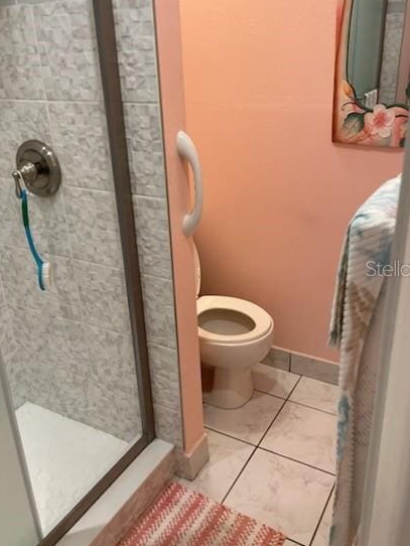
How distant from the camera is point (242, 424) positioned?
2034mm

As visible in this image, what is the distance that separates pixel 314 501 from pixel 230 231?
110 cm

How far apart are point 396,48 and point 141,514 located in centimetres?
171

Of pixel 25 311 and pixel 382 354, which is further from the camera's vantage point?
pixel 25 311

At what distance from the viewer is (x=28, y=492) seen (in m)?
1.37

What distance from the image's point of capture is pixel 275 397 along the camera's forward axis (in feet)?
7.14

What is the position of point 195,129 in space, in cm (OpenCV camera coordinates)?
(-4, -59, 209)

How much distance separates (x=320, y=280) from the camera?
2.06 m

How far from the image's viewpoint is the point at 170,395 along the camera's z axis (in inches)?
66.3

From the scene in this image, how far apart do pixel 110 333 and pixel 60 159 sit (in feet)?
1.90

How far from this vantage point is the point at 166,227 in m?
1.43

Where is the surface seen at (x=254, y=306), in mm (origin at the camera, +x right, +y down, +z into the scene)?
(210, 143, 2135)

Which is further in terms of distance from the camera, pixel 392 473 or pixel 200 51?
pixel 200 51

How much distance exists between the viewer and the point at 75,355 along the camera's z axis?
6.01ft

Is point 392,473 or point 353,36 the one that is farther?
point 353,36

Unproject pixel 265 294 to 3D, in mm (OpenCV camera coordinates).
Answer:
(269, 96, 2237)

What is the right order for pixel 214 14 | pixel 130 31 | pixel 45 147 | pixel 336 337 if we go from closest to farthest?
pixel 336 337 < pixel 130 31 < pixel 45 147 < pixel 214 14

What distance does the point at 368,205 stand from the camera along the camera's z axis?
0.67 m

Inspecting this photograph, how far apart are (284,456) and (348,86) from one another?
1.34 meters

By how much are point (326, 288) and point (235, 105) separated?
2.69 ft

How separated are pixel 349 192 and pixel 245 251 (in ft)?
1.75

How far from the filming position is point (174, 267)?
4.86 feet

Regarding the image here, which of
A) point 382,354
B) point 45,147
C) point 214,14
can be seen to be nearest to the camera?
point 382,354
